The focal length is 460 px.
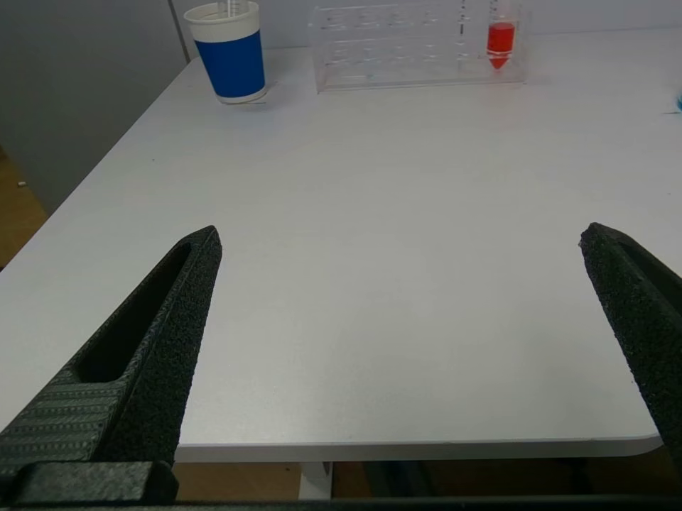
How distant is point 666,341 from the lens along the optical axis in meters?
0.083

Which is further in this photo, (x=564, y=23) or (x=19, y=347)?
(x=564, y=23)

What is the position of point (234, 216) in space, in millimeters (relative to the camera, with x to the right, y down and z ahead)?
(-86, -32, 381)

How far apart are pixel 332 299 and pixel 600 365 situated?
0.530 feet

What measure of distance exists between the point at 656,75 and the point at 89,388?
627 mm

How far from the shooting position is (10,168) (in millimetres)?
2279

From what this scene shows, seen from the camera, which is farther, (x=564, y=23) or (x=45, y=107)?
(x=45, y=107)

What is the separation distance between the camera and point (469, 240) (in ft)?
1.073

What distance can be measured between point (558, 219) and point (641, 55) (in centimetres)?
37.9

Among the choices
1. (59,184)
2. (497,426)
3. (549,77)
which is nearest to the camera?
(497,426)

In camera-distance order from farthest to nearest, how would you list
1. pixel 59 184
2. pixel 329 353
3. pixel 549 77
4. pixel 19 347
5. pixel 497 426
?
pixel 59 184 → pixel 549 77 → pixel 19 347 → pixel 329 353 → pixel 497 426

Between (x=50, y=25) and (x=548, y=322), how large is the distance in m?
0.843

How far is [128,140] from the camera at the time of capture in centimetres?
50.3

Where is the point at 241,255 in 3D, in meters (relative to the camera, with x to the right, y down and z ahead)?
(-0.073, 0.000, 0.344)

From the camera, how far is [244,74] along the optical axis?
20.44 inches

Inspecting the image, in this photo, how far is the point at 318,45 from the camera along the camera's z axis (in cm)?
57.7

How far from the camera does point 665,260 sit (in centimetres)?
29.3

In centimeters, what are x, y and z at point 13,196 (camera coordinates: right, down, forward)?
(-143.9, -25.8, 209.6)

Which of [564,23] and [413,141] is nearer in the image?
[413,141]

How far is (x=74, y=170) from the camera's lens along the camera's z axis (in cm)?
95.7

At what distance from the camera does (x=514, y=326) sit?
26.7 centimetres

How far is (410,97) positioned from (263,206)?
23.4 centimetres

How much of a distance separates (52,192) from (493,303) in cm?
103.4
